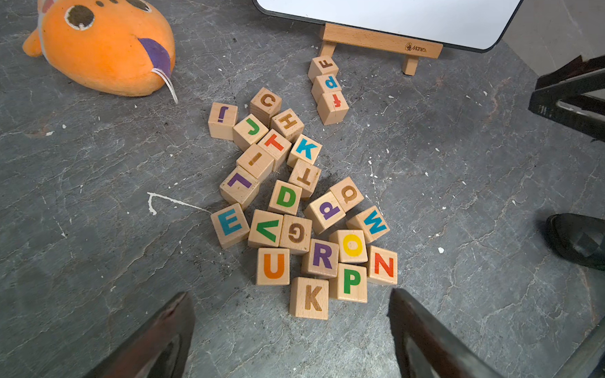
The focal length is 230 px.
Question: From this vantage point, how far off is the spot at [75, 173]? Answer in a sentence.
Answer: Relative to the camera, the spot at [75, 173] sits at a depth of 9.0 inches.

Question: Between the spot at [295, 76] and the spot at [443, 71], what's the distance? Answer in a sentence.
Answer: The spot at [295, 76] and the spot at [443, 71] are 11.8 inches apart.

Question: Please tell me whether the spot at [134, 35] or the spot at [295, 76] is farther from the camera. Answer in a sentence.
Answer: In terms of distance to the camera, between the spot at [134, 35] and the spot at [295, 76] the larger belongs to the spot at [295, 76].

Question: I want to know how far the spot at [402, 140] is from the camera. Answer in a sentence.
Answer: The camera sees the spot at [402, 140] at a depth of 14.0 inches.

Question: Give me the range from the camera to the spot at [389, 144]. Answer in a sentence.
Answer: In camera coordinates, the spot at [389, 144] has a depth of 13.6 inches.

Question: The spot at [443, 71] — depth? Answer in a sentence.
Answer: The scene depth at the spot at [443, 71] is 17.5 inches.

Question: Could you check if the spot at [52, 2] is closer to the camera than 5.5 inches?
Answer: no

Question: Estimate the distance that separates the spot at [75, 173] and the spot at [402, 140]. Answer in a sentence.
Answer: The vector from the spot at [75, 173] to the spot at [402, 140] has a length of 16.2 inches.

